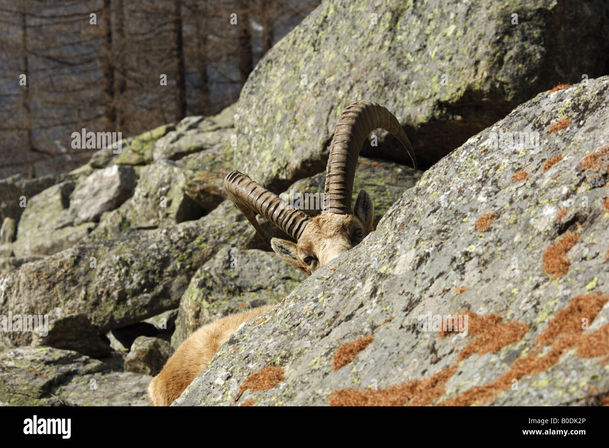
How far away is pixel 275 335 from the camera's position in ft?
16.1

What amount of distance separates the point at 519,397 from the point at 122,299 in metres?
9.89

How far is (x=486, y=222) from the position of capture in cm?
425

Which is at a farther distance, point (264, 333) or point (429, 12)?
point (429, 12)

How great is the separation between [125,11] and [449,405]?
3893cm

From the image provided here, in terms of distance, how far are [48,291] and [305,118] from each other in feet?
21.8

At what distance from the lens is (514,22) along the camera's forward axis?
28.9 feet

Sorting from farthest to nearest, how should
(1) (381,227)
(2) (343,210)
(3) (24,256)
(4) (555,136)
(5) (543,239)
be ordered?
(3) (24,256), (2) (343,210), (1) (381,227), (4) (555,136), (5) (543,239)

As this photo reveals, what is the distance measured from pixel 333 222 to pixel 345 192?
49 cm

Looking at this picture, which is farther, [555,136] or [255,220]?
[255,220]

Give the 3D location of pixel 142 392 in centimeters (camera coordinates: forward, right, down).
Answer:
(878, -259, 269)

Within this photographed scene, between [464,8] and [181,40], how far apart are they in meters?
20.0

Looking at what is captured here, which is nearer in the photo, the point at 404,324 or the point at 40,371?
the point at 404,324

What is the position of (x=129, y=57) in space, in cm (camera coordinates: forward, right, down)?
(3325, -1053, -1002)

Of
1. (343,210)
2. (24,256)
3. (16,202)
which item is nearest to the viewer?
(343,210)

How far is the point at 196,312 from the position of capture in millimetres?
9945

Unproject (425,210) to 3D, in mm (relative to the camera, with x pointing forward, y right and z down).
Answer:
(4961, 1086, -124)

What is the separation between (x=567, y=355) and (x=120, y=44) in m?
29.8

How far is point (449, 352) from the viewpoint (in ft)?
11.5

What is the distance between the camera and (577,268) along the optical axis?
3352 mm

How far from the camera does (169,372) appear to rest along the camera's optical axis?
23.8ft

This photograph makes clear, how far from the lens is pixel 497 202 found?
4.40 m

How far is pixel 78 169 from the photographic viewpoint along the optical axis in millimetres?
23984
